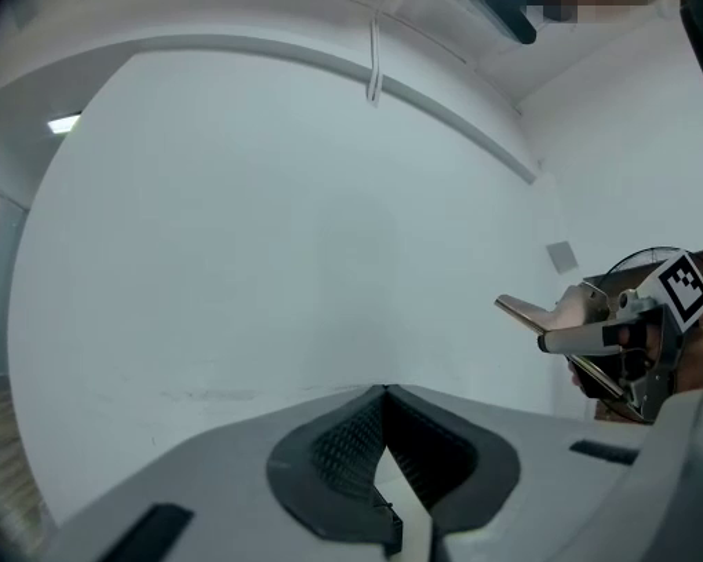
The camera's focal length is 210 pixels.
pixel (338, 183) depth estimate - 54 cm
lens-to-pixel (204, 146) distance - 43 cm
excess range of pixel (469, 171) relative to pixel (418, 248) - 20 cm
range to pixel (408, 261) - 57 cm
